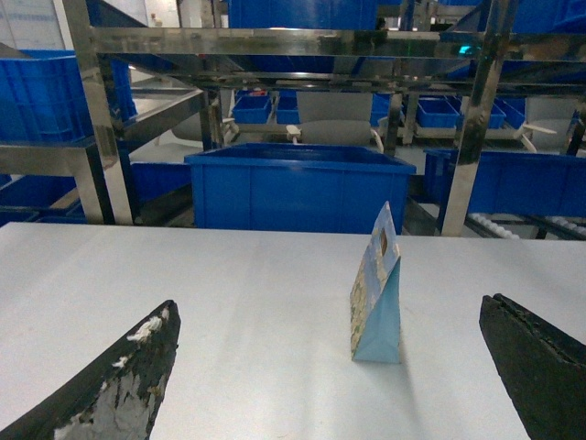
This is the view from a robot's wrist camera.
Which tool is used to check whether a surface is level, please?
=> A spirit level
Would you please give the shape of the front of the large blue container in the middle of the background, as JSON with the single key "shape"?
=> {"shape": "rectangle"}
What is the distance between the camera and the table at pixel <229, 302>?
=> approximately 52.6 centimeters
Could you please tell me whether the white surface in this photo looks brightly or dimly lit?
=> The white surface looks brightly lit.
I need the actual distance from the table at pixel <229, 302> to the spot at pixel <376, 291>, not the on-screen one.
=> approximately 22.9 centimeters
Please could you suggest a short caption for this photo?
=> Blue and tan package between gripper fingers
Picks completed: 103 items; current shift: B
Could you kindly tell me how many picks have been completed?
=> So far, 103 items have been picked.
